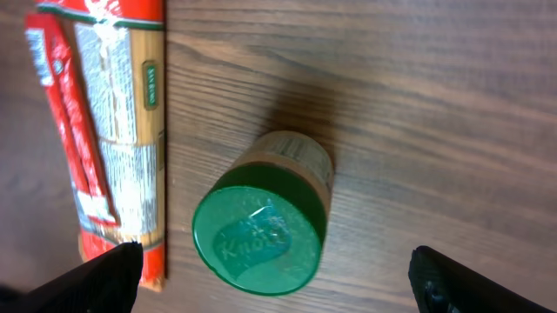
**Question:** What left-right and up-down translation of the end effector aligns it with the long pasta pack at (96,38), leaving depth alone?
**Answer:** 0.109 m left and 0.065 m up in the gripper's own frame.

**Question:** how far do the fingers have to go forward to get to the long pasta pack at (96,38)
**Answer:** It's 0.109 m.

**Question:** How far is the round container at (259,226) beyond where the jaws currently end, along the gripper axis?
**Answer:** About 0.032 m.

